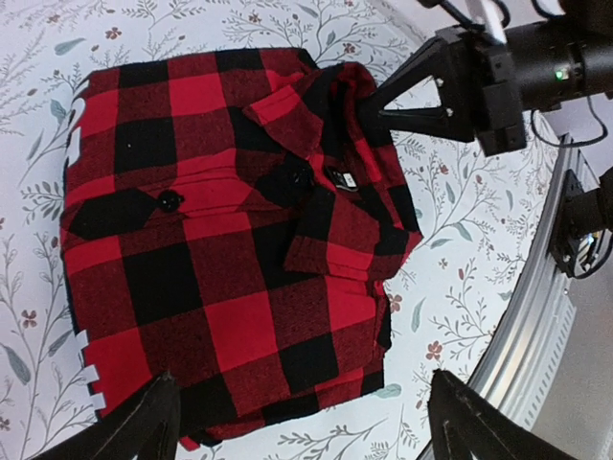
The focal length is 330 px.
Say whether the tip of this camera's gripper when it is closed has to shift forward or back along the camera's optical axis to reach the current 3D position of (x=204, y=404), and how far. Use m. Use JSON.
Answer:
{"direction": "forward", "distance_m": 0.056}

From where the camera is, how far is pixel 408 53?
0.35 m

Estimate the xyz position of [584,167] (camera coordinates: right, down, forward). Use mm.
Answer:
(552, -115, 469)

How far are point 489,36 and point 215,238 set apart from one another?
0.20 meters

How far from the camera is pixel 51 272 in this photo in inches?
6.99

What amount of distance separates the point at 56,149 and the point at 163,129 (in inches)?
4.03

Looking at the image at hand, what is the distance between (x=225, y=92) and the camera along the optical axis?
21.2cm

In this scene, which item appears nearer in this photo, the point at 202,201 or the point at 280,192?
the point at 202,201

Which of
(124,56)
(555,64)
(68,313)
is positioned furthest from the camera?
(124,56)

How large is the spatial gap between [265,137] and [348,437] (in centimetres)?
23.0

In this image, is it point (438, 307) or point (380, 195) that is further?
point (438, 307)

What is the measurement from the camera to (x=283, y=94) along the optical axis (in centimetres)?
21.9

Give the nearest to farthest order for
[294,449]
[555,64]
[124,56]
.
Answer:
[555,64] < [294,449] < [124,56]

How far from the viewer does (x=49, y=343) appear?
165mm

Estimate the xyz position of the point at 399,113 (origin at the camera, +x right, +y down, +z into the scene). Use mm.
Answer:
(63, -73, 197)

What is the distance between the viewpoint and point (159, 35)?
248 millimetres

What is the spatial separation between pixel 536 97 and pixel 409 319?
0.640ft

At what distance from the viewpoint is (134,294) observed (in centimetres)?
14.9

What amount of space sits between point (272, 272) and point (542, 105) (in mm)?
197

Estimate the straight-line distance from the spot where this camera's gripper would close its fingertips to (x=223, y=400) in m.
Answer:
0.09

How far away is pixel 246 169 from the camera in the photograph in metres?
0.19

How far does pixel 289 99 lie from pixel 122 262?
0.15m

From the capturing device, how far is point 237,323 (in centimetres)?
17.2

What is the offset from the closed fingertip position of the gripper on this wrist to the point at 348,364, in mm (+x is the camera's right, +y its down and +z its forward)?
(30, 41, 111)

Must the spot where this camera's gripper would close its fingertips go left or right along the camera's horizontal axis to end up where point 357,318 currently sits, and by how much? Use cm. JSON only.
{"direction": "right", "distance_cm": 3.6}

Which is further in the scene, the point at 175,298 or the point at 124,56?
the point at 124,56

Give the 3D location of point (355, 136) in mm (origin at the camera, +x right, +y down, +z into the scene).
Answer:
(38, -64, 228)
